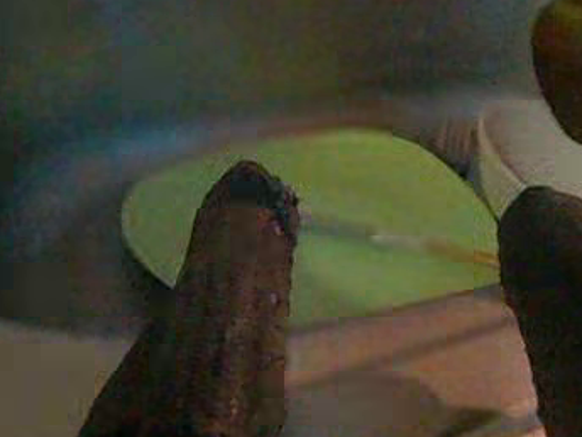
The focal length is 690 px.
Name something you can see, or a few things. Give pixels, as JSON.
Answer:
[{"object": "spoon", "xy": [581, 63]}, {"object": "green plate", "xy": [356, 215]}]

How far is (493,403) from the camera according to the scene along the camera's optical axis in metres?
0.115

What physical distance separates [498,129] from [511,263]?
1.289 feet

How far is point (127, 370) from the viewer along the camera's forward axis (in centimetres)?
7.1

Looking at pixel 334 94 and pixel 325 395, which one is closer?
pixel 325 395

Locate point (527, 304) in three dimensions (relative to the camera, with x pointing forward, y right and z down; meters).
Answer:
(0.091, 0.032, 0.012)

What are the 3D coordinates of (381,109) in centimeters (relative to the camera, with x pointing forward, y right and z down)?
(52.8, 7.1, -8.5)

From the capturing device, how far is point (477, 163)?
436mm

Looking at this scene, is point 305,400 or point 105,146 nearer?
point 305,400

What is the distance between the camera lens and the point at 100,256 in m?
0.407

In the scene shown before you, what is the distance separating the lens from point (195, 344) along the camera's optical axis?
0.069 m

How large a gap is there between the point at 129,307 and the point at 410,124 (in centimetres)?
25.9

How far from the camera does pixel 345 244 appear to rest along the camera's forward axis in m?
0.423

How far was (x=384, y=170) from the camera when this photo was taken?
0.482 meters

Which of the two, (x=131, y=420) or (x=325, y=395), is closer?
(x=131, y=420)

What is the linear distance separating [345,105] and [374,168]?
6.6 cm

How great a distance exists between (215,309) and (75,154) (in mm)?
384

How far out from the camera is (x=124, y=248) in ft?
1.351
